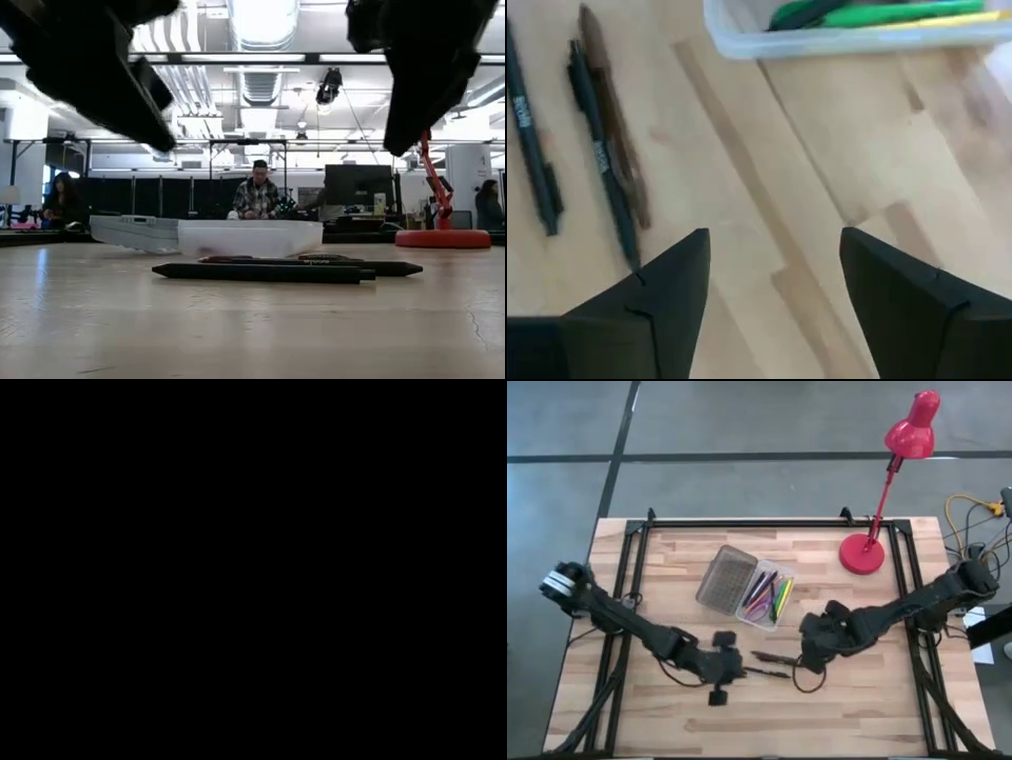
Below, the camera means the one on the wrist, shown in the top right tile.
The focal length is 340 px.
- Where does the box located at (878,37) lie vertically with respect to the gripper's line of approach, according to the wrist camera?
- up: 2.7 inches
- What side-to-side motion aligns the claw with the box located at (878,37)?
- right: 2.5 inches
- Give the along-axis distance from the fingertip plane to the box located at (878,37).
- ~4.7 inches
